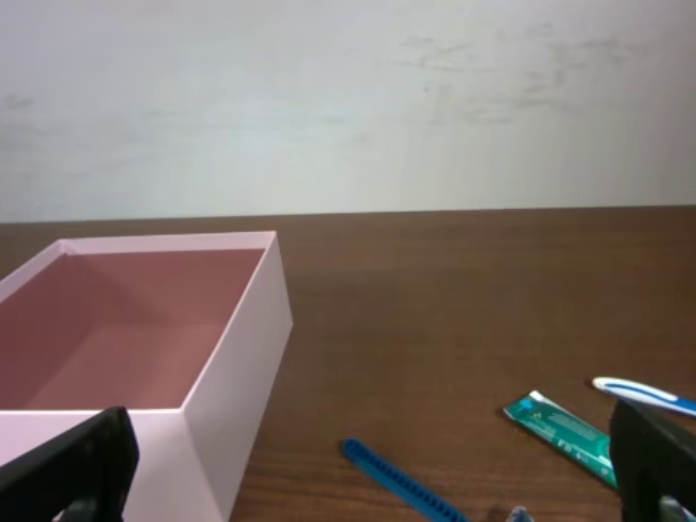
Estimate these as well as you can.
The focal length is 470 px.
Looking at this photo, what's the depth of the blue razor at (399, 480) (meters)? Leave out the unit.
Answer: 0.270
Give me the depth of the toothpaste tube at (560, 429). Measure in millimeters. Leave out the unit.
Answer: 283
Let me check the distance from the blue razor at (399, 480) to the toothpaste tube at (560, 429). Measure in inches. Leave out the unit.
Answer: 4.1
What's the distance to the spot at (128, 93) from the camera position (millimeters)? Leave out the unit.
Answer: 610
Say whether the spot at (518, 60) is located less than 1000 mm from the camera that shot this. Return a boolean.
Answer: true
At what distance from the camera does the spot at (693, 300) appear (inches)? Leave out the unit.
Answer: 15.9
